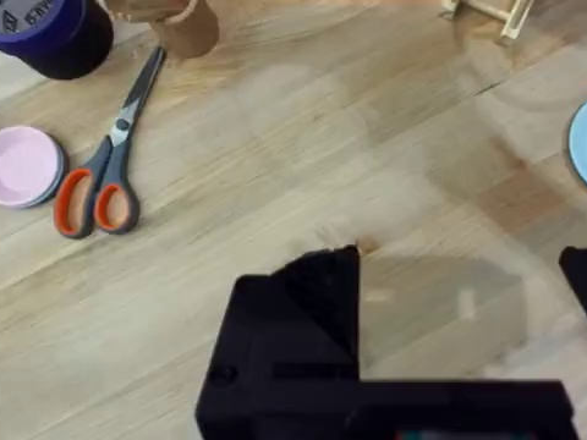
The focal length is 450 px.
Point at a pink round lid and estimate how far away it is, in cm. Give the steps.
Position in the image: (17, 165)
Opposite edges: (19, 126), (19, 208)
Size in pixels = 208 − 126 = 82 px
True size ≈ 8.2 cm
Depth = focal length × true size / size in pixels = 450 × 8.2 / 82 = 45.0 cm
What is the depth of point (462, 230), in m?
0.427
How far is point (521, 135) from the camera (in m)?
0.443
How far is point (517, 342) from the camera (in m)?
0.409
